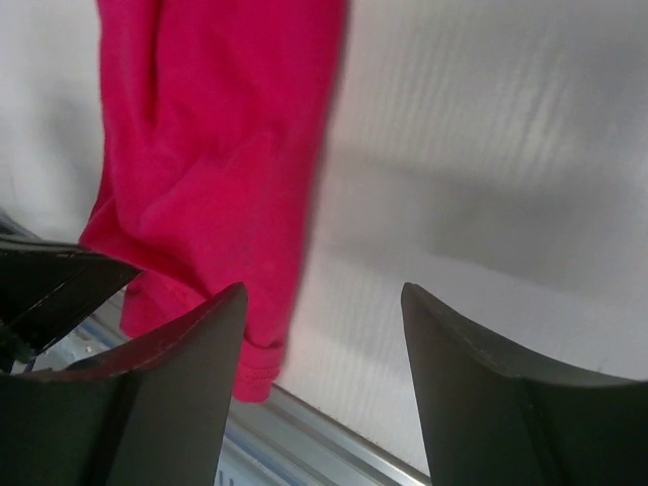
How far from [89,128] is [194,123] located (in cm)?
12.5

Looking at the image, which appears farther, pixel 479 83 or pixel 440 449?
pixel 479 83

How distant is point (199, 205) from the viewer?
8.26 inches

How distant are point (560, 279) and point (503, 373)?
0.090m

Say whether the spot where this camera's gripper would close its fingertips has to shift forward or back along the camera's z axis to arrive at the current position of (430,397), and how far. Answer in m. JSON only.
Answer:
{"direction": "back", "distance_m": 0.040}

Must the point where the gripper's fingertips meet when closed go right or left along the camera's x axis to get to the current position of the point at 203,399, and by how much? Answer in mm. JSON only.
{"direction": "left", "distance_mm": 30}

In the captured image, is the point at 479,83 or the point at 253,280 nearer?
the point at 479,83

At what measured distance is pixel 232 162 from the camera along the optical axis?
191mm

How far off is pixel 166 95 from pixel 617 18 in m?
0.189

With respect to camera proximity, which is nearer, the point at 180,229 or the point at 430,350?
the point at 430,350

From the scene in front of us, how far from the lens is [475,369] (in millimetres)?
77

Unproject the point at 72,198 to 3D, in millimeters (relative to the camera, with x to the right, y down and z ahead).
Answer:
(-203, -40, 315)

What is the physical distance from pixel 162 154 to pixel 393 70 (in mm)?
135

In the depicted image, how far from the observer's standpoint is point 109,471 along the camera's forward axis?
6.3 cm

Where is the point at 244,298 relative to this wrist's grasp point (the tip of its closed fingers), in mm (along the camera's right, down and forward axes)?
(-29, 1, -1)

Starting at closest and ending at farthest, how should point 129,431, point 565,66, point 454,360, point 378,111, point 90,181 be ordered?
point 129,431 < point 454,360 < point 565,66 < point 378,111 < point 90,181

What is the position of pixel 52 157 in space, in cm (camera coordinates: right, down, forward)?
(-22.0, -7.3, 31.6)

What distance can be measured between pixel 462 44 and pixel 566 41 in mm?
32

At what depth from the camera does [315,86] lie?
0.162m

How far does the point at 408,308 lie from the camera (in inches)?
5.47

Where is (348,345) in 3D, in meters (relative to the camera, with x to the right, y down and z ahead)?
(0.012, 0.049, 0.200)

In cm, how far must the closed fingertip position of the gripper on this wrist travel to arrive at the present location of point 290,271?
4.8

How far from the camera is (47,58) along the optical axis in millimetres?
281

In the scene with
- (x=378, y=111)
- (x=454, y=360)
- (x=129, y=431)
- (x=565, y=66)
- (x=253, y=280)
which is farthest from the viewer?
(x=253, y=280)

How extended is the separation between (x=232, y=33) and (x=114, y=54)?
0.263 feet

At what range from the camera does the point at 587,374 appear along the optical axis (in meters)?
0.069

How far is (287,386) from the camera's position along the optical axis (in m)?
0.234
